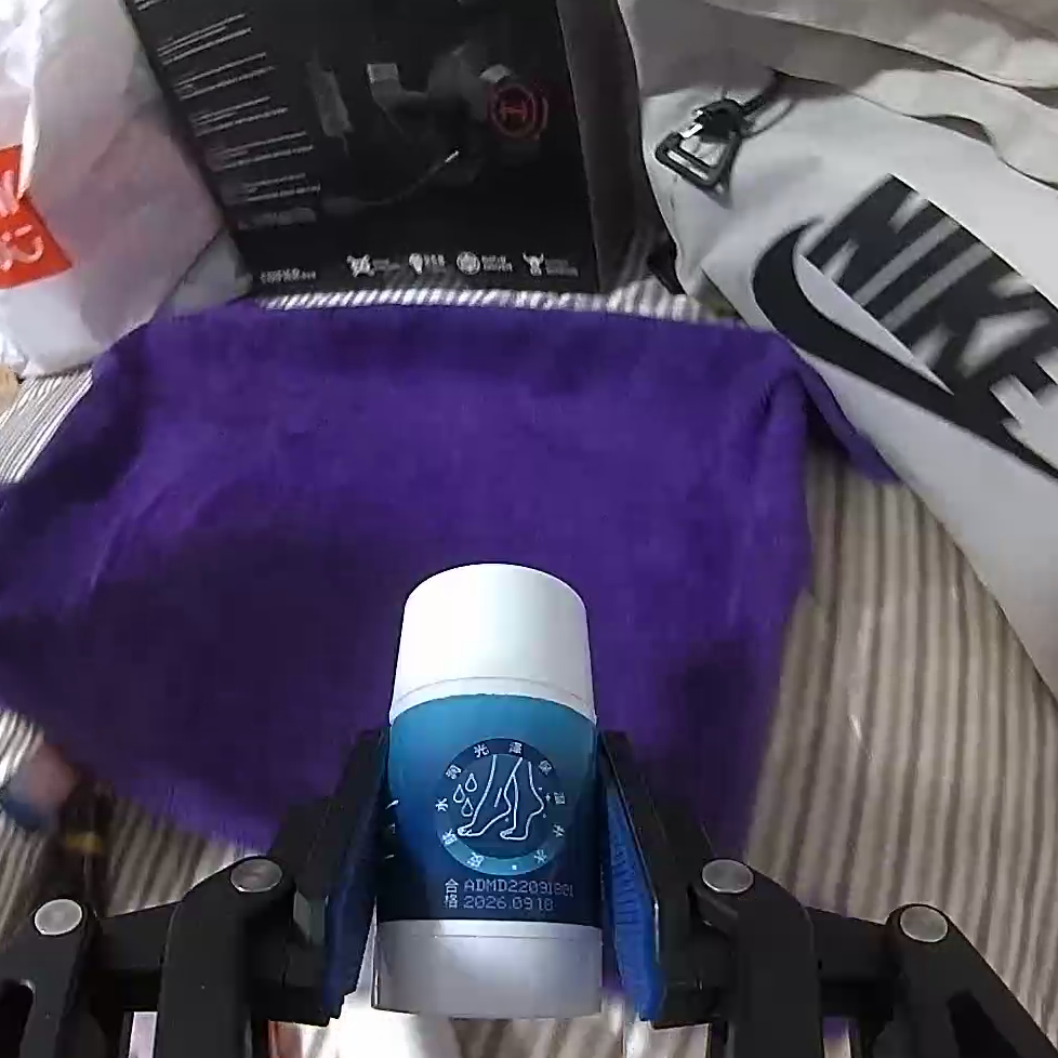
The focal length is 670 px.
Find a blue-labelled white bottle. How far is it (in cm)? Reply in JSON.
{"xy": [487, 886], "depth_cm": 8.5}
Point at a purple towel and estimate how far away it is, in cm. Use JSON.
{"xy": [186, 593], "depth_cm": 24.5}
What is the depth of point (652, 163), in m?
0.23
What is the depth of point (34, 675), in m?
0.23
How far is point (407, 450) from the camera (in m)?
0.26
